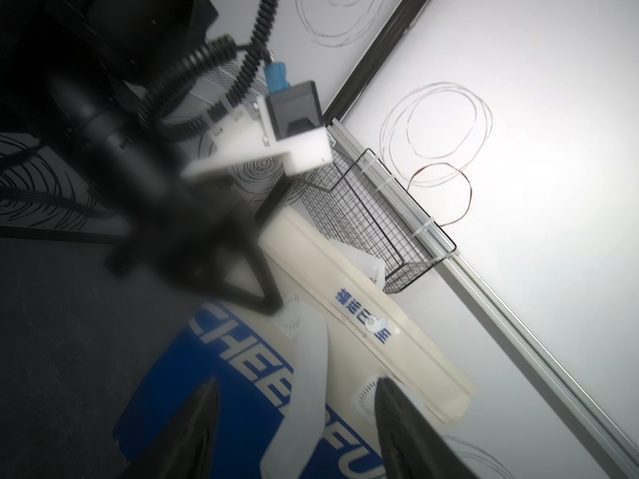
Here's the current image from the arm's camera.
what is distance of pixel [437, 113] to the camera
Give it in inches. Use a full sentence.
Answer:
Looking through the camera, pixel [437, 113] is about 21.6 inches away.
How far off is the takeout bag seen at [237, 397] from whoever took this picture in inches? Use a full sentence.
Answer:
From the viewpoint of this photo, the takeout bag seen at [237, 397] is 8.1 inches away.
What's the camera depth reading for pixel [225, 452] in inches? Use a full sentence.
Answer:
Seen from the camera, pixel [225, 452] lies at a depth of 8.1 inches.
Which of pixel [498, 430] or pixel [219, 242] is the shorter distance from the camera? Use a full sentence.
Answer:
Between pixel [498, 430] and pixel [219, 242], the one closer to the camera is pixel [219, 242].
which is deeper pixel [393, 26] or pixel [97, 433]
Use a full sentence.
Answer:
Of pixel [393, 26] and pixel [97, 433], the one sitting further away is pixel [393, 26].
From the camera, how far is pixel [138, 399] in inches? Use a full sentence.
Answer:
From the lens, pixel [138, 399] is about 8.5 inches away.
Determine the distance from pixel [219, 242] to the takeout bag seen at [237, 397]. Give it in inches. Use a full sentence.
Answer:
The segment joining pixel [219, 242] and the takeout bag seen at [237, 397] has a length of 4.8 inches.
